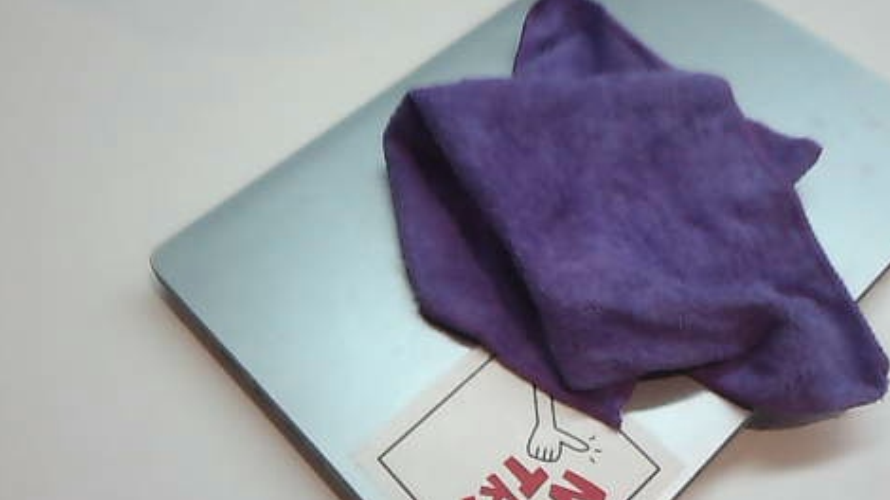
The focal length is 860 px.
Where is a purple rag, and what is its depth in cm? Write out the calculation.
Position in the image: (605, 226)
Edges: (407, 96), (884, 390)
Apparent size = √((884 - 407)² + (390 - 96)²) = 560 px
Real size ≈ 22.4 cm
Depth = focal length × real size / apparent size = 860 × 22.4 / 560 = 34.4 cm
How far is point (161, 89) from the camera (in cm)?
45.2
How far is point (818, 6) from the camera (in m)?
0.484
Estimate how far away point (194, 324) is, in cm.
37.9
